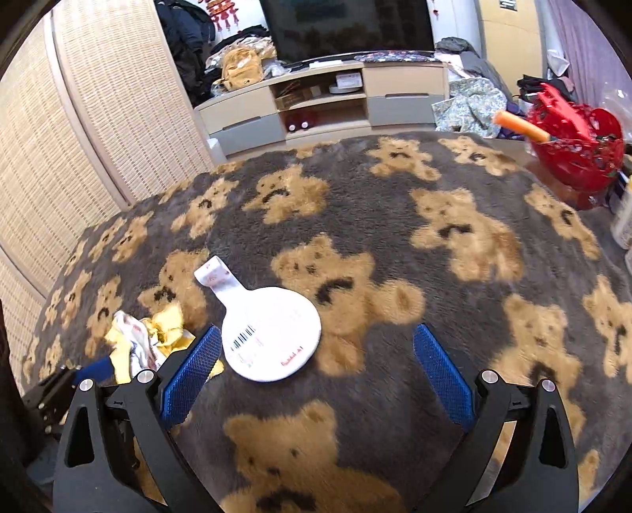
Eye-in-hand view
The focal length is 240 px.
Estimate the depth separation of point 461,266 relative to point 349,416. Something like 48 mm.
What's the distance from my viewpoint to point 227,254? I'd estimate 242 mm.
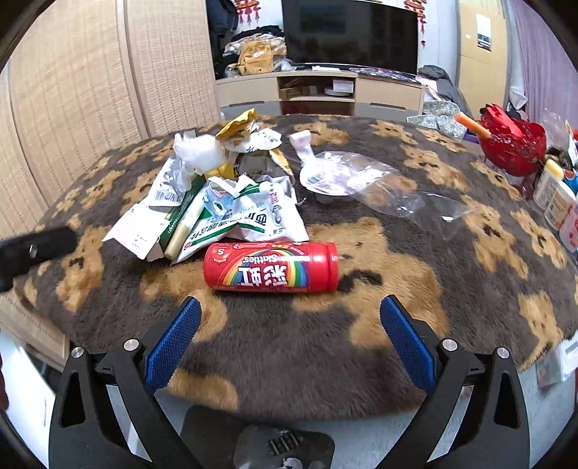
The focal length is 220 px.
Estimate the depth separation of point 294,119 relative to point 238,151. Something like 247 mm.
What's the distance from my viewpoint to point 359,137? I'd estimate 350 mm.
